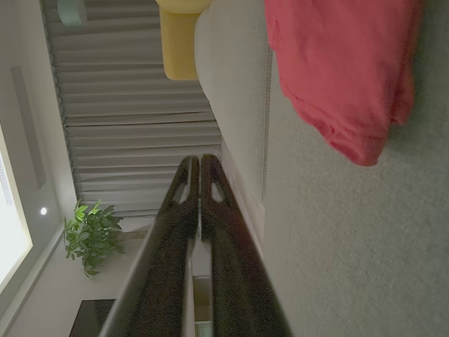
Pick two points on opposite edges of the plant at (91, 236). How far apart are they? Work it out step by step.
Physical size ≈ 71.0 cm
Edge pixels: (89, 210), (96, 273)
Size in pixels = √((96 - 89)² + (273 - 210)²) = 63 px
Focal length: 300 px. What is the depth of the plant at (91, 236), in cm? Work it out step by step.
Distance = focal length · physical size / size in pixels = 300 · 71.0 / 63 = 338.1 cm
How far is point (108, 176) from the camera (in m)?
4.127
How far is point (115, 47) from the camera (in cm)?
359.5
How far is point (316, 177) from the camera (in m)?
0.248
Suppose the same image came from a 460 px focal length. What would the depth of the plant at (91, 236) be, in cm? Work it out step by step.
Distance = focal length · physical size / size in pixels = 460 · 71.0 / 63 = 518.4 cm
